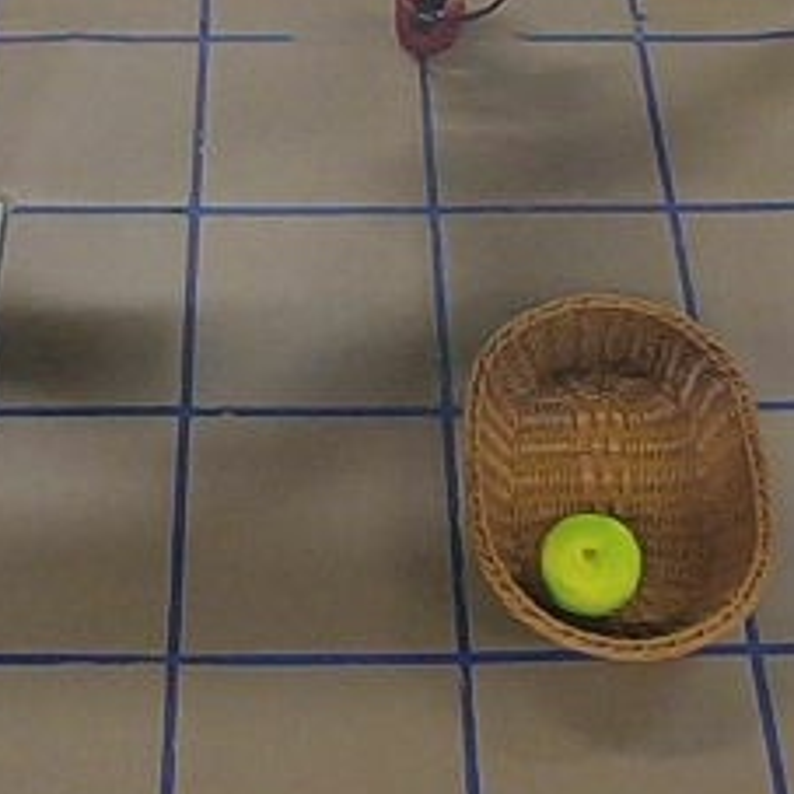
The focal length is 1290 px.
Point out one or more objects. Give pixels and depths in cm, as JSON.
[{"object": "green apple", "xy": [592, 564], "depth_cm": 100.8}]
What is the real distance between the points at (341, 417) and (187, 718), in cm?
31.3
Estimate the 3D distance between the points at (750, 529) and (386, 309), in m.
0.397
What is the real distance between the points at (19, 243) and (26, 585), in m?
0.374
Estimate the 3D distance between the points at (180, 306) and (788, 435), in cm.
57.5
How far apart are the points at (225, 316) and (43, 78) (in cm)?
37.8
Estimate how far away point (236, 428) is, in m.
1.176
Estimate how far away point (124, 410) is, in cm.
118.2
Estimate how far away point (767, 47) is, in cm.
140.3
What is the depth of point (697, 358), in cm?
114.1
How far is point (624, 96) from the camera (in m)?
1.369
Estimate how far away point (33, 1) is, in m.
1.449
